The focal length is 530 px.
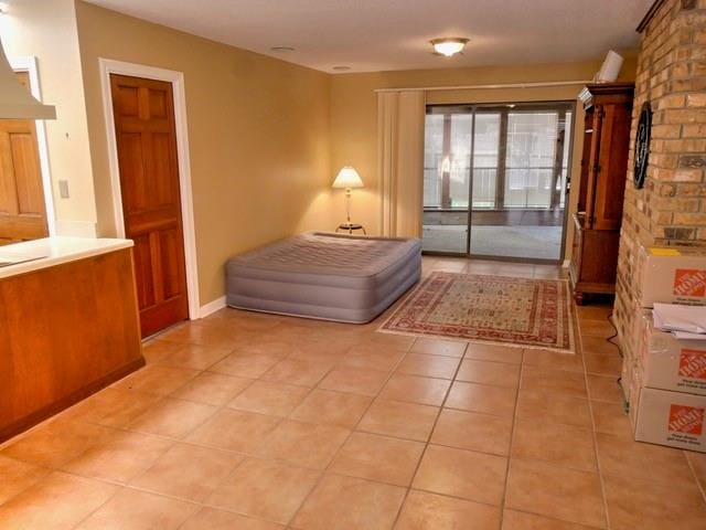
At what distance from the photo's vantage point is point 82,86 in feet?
11.0

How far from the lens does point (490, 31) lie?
4340 mm

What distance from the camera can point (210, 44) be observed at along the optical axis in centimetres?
449

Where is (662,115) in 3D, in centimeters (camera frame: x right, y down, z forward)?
(178, -86, 305)

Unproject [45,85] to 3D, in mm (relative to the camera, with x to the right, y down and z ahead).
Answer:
(-1978, -1154, 3424)

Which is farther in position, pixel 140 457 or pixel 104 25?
pixel 104 25

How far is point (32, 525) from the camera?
83.4 inches

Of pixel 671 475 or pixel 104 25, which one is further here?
pixel 104 25

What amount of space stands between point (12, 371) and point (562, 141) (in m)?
6.02

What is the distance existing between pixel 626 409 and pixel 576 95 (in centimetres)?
426

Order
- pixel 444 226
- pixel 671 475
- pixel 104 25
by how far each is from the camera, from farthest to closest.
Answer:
pixel 444 226, pixel 104 25, pixel 671 475

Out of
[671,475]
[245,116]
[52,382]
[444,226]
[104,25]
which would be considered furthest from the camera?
[444,226]

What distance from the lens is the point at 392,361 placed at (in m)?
3.68

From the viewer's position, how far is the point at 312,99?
653 centimetres

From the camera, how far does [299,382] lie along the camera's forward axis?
337 cm

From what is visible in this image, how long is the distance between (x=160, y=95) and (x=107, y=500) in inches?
116

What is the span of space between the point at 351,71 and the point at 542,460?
17.7ft

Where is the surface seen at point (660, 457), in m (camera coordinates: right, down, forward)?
(1.46, 0.91, 2.53)

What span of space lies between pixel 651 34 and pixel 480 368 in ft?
8.52

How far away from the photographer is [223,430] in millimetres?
2812

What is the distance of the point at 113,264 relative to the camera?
334 centimetres

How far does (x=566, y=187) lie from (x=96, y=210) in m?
5.20

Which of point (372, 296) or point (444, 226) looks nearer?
point (372, 296)
